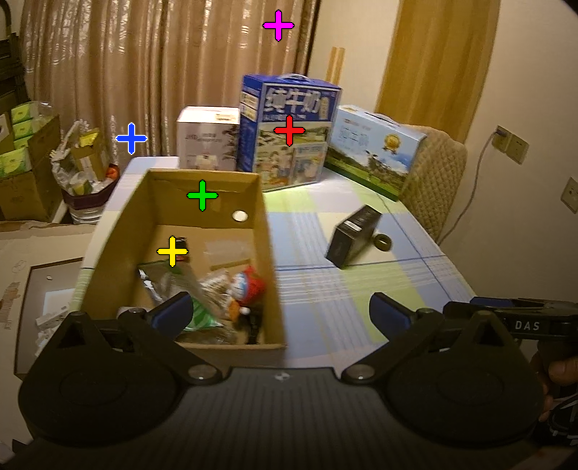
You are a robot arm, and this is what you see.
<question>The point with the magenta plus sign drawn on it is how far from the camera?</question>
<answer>119.9 cm.</answer>
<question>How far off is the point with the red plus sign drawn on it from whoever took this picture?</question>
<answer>59.6 cm.</answer>
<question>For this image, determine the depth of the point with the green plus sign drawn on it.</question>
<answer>48.6 cm.</answer>
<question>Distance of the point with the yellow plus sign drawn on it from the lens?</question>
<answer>44.0 cm.</answer>
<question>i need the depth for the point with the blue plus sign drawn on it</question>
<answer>144.7 cm.</answer>
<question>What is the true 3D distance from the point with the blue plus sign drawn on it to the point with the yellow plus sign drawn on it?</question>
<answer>140.3 cm.</answer>
